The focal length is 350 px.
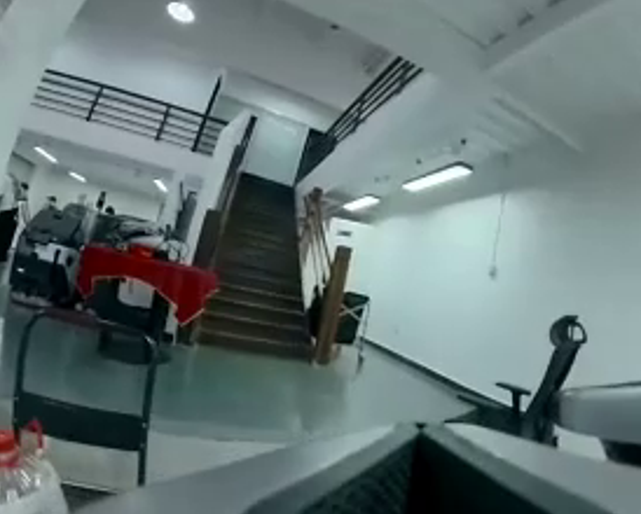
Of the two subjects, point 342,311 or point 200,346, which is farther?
point 342,311

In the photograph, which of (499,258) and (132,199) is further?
(132,199)

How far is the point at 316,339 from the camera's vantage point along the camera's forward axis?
3738 millimetres

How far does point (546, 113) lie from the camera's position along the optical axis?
212.8cm

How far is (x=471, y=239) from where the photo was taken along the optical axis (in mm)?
3611

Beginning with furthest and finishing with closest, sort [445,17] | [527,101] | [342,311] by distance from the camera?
[342,311]
[527,101]
[445,17]

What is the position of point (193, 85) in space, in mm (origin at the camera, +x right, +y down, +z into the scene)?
(-2844, -3603, 7279)

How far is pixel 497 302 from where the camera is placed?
10.011 feet

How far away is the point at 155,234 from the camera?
2.712 metres

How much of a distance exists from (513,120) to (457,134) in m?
0.638

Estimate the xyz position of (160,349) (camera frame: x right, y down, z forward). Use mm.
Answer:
(-1394, 778, 3029)

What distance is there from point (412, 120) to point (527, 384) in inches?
98.07

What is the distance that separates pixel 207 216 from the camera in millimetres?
3406

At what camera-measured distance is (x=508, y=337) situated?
280.0 centimetres

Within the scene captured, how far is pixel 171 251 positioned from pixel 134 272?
0.733 meters

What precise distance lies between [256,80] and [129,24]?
3.029 m

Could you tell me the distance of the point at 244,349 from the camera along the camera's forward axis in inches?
143.03

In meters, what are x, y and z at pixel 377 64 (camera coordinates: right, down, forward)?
(1.043, -4.075, 6.845)

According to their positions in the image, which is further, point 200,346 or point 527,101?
point 200,346

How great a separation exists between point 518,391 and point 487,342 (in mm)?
1375

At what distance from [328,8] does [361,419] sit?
2.549 m

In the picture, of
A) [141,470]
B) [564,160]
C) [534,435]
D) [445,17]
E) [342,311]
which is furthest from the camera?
[342,311]

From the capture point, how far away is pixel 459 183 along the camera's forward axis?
4.048 meters
